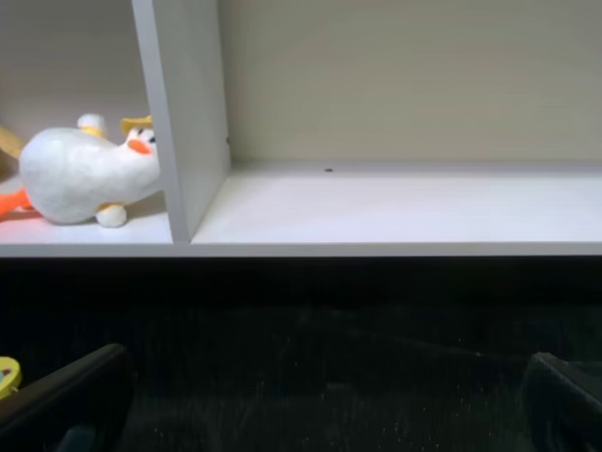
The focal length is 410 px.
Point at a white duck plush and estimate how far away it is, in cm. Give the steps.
Position in the image: (88, 175)
Edge pixels: (57, 128), (57, 222)
Apparent span = 222 - 128 = 94 px
Real span: about 7.5 cm
Distance from the camera = focal length * real span / apparent span = 410 * 7.5 / 94 = 32.7 cm
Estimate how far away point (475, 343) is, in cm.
34.6
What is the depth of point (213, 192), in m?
0.39
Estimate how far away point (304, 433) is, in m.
0.27
